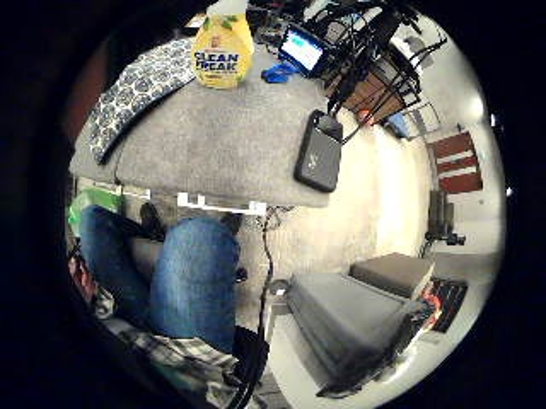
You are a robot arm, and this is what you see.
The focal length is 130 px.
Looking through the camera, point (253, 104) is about 0.192 m away.
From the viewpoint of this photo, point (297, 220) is 0.838 m away.
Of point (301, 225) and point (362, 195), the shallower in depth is point (301, 225).
